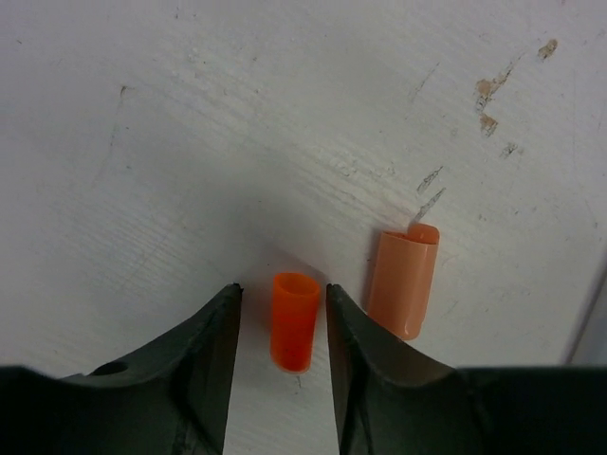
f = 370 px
**Guess how far the point at [246, 423] is from the lens.
[a] 0.758 m
[b] 1.645 m
[c] 0.161 m
[d] 0.349 m**
[c]

**If I'm looking through this camera, how far away is the point at [228, 173]?
[a] 0.427 m
[b] 0.738 m
[c] 0.143 m
[d] 0.247 m**
[c]

**Looking at this photo, is the point at [539, 198] farther from the camera than the point at [154, 344]?
[a] Yes
[b] No**
[a]

